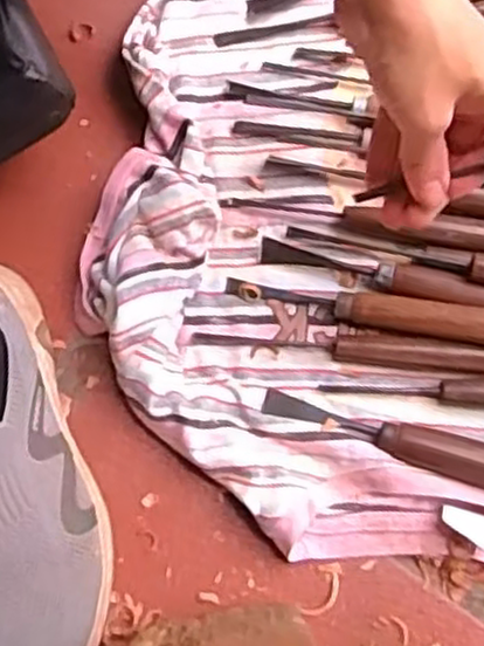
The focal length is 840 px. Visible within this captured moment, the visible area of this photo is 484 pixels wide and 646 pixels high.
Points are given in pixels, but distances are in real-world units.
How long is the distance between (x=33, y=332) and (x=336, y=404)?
174 mm

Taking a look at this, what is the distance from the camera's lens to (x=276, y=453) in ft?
1.57

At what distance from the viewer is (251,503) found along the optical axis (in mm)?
457

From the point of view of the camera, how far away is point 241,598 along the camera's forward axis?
0.47 m

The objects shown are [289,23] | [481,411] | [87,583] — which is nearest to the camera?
[87,583]

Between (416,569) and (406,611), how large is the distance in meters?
0.02

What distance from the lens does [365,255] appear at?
0.50m

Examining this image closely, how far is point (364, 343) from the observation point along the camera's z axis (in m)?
0.49

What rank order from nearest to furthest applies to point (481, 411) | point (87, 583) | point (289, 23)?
1. point (87, 583)
2. point (481, 411)
3. point (289, 23)

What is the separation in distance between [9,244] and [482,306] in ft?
0.92

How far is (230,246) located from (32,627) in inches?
9.04

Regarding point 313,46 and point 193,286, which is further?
point 313,46

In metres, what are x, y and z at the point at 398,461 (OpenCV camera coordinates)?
(0.086, 0.074, 0.472)

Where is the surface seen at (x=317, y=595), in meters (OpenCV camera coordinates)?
(0.041, 0.144, 0.471)

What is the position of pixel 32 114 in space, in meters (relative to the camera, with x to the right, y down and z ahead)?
(-0.112, -0.111, 0.441)

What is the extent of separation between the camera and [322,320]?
0.50 meters

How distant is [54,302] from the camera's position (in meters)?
0.51

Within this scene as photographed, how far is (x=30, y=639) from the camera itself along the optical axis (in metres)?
0.44

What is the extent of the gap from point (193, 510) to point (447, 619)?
14.8 centimetres

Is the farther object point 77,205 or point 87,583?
point 77,205

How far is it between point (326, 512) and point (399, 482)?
1.69 inches

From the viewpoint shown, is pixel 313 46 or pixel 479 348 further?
pixel 313 46

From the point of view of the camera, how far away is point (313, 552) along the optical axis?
1.551 feet
